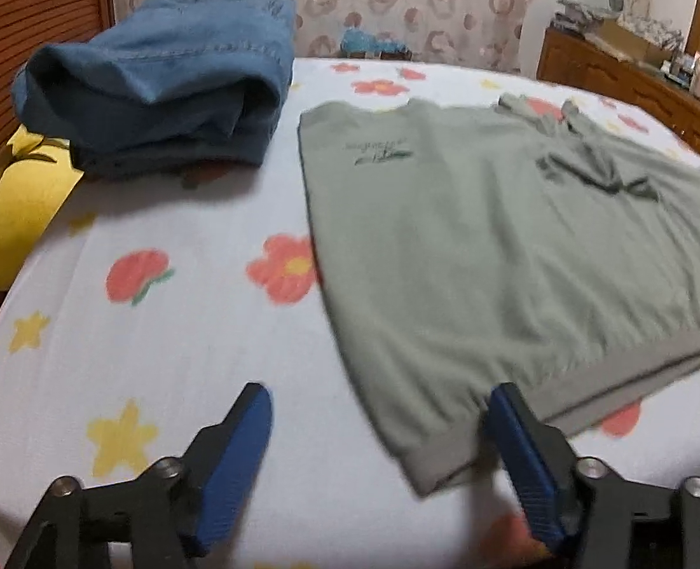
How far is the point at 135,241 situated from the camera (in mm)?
188

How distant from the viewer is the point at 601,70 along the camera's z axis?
144.9 cm

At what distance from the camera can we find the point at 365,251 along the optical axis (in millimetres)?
184

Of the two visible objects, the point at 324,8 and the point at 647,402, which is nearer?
the point at 647,402

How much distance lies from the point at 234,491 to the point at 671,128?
181.8 cm

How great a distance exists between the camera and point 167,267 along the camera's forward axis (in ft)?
0.57

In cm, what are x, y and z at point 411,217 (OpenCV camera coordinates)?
(3.2, -3.6, 20.5)

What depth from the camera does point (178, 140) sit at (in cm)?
20.7

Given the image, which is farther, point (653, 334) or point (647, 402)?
point (653, 334)

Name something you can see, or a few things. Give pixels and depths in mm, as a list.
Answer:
- flowered bed sheet (135,325): 150 mm

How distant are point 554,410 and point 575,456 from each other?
53 millimetres

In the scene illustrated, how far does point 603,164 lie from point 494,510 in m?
0.26

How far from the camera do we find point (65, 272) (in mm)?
171

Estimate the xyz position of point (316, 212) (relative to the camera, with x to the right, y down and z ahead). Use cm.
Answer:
(-1.8, -3.7, 20.2)

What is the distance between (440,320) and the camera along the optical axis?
0.15 meters

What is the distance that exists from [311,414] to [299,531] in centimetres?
4.0

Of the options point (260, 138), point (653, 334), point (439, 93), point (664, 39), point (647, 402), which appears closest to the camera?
point (647, 402)

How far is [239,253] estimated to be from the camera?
0.18 m
